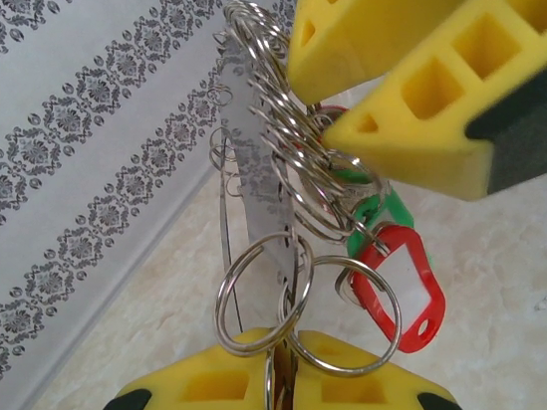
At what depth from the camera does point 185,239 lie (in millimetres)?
581

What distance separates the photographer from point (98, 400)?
0.458 metres

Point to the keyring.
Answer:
(284, 133)

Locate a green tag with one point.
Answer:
(374, 219)

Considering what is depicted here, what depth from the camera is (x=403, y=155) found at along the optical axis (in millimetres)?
80

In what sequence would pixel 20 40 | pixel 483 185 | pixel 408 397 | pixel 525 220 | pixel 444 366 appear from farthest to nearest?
pixel 20 40, pixel 525 220, pixel 444 366, pixel 483 185, pixel 408 397

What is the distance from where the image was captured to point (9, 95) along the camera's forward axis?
47.8 centimetres

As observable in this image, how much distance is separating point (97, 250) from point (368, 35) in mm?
569

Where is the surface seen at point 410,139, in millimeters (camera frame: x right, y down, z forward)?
(27, -13, 76)

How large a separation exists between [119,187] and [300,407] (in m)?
0.584

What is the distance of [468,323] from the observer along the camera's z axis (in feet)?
1.068

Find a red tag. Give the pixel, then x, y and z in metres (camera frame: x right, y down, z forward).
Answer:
[407,294], at (0.035, 0.023, 0.101)

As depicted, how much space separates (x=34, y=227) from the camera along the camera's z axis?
1.693 ft

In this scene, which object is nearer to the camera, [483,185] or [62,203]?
[483,185]

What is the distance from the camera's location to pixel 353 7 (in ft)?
0.294

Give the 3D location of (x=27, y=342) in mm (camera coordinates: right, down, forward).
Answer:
(-331, 186, 527)

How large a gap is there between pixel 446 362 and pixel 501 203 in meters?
0.170

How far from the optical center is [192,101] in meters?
0.664

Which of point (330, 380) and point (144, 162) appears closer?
point (330, 380)

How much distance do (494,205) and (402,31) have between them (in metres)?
0.343
